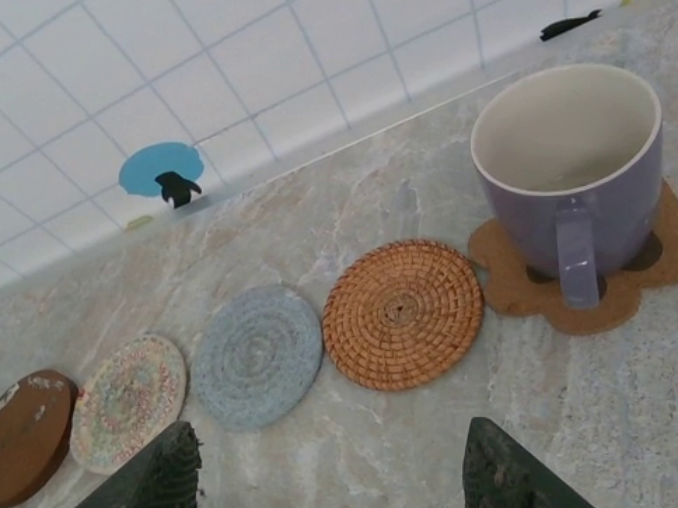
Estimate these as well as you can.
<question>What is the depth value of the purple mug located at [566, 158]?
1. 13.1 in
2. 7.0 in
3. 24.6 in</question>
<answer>1</answer>
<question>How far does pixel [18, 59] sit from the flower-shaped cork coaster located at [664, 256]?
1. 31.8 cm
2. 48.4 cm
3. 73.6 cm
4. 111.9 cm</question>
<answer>2</answer>
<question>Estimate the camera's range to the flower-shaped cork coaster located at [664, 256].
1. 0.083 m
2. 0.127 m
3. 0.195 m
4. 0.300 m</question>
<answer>4</answer>
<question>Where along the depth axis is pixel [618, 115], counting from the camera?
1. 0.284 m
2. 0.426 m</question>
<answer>1</answer>
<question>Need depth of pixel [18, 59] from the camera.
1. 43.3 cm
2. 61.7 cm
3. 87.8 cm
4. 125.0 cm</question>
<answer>1</answer>
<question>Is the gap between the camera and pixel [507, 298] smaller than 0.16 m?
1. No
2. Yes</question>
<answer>1</answer>
